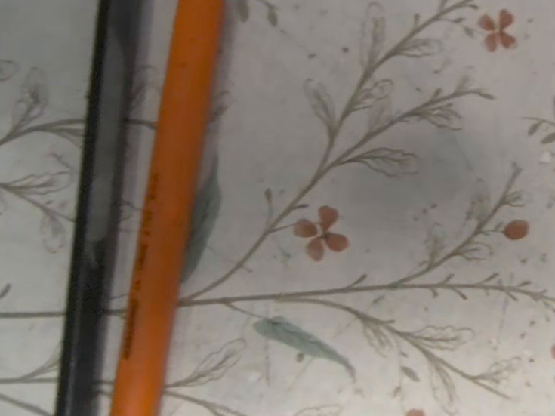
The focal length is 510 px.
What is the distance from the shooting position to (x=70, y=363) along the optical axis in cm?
14.6

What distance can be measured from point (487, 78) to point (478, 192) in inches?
1.26

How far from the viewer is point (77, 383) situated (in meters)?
0.146

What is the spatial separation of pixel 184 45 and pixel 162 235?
0.145ft

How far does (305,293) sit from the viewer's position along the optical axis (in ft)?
0.483

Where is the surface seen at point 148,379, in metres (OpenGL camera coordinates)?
(-0.029, -0.040, -0.144)

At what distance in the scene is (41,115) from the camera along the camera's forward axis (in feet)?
0.497

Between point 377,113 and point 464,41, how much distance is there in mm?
33

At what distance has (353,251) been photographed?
14.5 cm

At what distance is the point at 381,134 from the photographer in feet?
0.469

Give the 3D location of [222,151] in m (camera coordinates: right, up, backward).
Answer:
(-0.013, 0.014, -0.148)

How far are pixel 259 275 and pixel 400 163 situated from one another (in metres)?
0.049

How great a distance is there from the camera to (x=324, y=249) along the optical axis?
0.480 feet

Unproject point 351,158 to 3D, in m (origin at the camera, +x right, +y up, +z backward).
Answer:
(0.022, 0.013, -0.144)

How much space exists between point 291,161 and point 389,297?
4.6 centimetres

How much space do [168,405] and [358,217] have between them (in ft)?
0.227

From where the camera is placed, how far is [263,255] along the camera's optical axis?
0.148 metres

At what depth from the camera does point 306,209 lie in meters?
0.146
